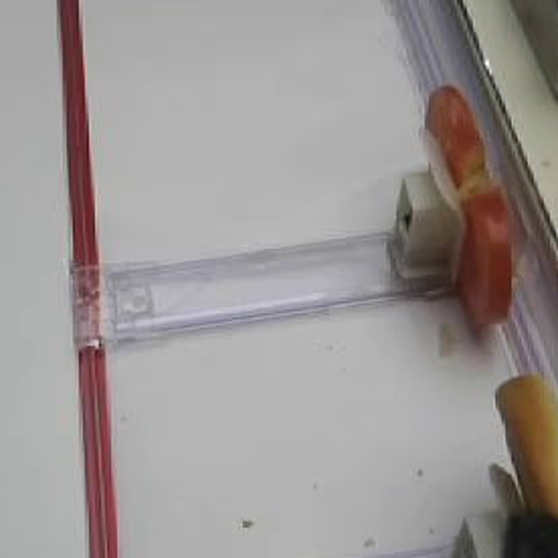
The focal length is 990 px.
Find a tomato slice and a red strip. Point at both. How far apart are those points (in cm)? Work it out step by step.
Tomato slice: pixel (484, 282), depth ≈ 34.5 cm
Red strip: pixel (91, 368), depth ≈ 39.1 cm
Offset across the image ≈ 14.6 cm
Depth offset = 39.1 - 34.5 = 4.6 cm
Total distance = √(offset across the image² + depth offset²) = √(14.6² + 4.6²) = 15.3 cm
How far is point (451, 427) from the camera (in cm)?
36.6
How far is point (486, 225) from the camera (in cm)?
34.2
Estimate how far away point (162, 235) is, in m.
0.424
